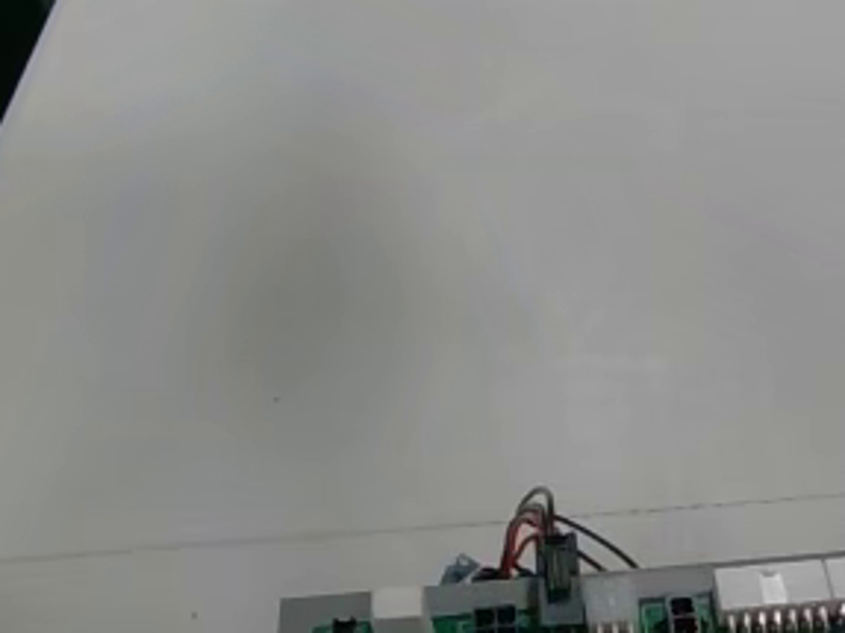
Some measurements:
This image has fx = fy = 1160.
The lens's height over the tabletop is 0.427 meters.
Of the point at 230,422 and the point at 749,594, the point at 230,422 is lower.
